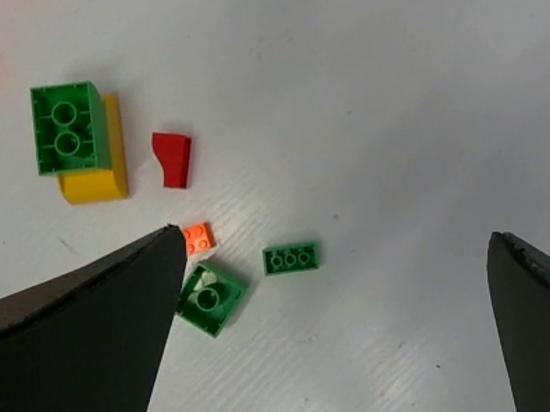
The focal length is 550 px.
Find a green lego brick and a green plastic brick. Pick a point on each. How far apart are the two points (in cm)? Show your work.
Green lego brick: pixel (292, 258), depth ≈ 32.4 cm
Green plastic brick: pixel (67, 110), depth ≈ 29.5 cm
Offset in the image plane ≈ 14.7 cm
Depth offset = 32.4 - 29.5 = 2.9 cm
Straight-line distance = √(offset in the image plane² + depth offset²) = √(14.7² + 2.9²) = 15.0 cm
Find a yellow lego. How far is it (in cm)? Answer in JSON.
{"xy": [100, 185], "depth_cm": 30.7}
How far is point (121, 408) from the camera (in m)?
0.111
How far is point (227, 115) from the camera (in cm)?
33.3
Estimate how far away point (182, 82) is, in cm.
33.3
